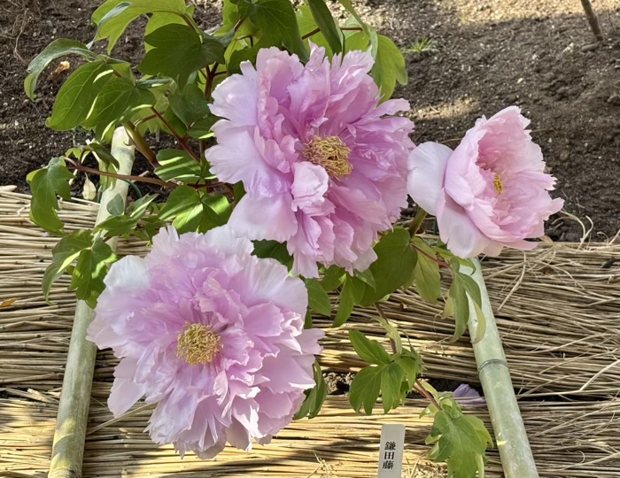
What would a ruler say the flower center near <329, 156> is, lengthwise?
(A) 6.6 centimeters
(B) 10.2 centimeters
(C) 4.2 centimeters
C
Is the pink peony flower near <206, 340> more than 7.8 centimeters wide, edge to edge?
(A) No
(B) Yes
B
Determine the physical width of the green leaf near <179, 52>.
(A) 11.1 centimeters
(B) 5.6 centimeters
B
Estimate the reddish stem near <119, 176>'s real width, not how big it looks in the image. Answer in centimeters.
0.4 centimeters
